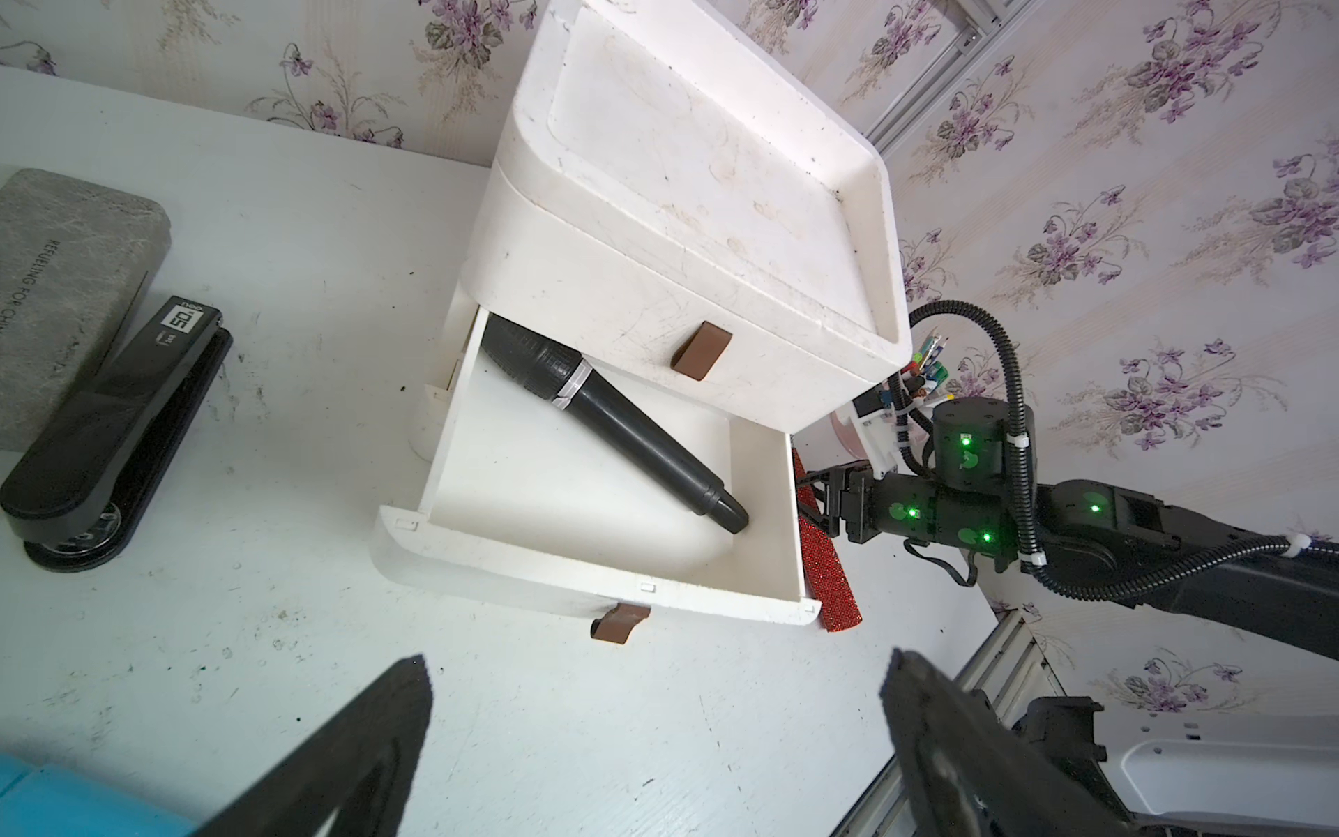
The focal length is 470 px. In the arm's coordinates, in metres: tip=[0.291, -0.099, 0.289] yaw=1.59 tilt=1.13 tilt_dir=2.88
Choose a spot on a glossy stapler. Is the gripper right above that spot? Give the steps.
Glossy stapler: pixel (108, 448)
Spot straight below the gripper: (438, 726)
Gap right in the picture ≈ -0.188 m
Gap up in the picture ≈ 0.106 m
Picture right, in the arm's axes = (cos(yaw), sin(yaw)) = (cos(1.59), sin(1.59)) = (-0.019, 1.000)
Picture up, in the arm's axes = (-sin(yaw), cos(yaw)) = (-1.000, -0.019)
Move = gap right · picture right + gap up · picture up = -0.188 · (-0.019, 1.000) + 0.106 · (-1.000, -0.019) = (-0.102, -0.190) m
Target = tip + move = (0.291, -0.099) + (-0.102, -0.190) = (0.189, -0.289) m
Distance to move = √((-0.102)² + (-0.190)²) = 0.216 m
Lined up (within 0.02 m)? 0.216 ≥ 0.02, so no
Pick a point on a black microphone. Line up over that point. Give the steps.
Black microphone: pixel (616, 429)
Spot straight below the gripper: (438, 726)
Gap right in the picture ≈ 0.057 m
Gap up in the picture ≈ 0.158 m
Picture right, in the arm's axes = (cos(yaw), sin(yaw)) = (cos(1.59), sin(1.59)) = (-0.019, 1.000)
Picture up, in the arm's axes = (-sin(yaw), cos(yaw)) = (-1.000, -0.019)
Move = gap right · picture right + gap up · picture up = 0.057 · (-0.019, 1.000) + 0.158 · (-1.000, -0.019) = (-0.159, 0.054) m
Target = tip + move = (0.291, -0.099) + (-0.159, 0.054) = (0.132, -0.045) m
Distance to move = √((-0.159)² + 0.054²) = 0.168 m
Lined up before moving (within 0.02 m)? 0.168 ≥ 0.02, so no
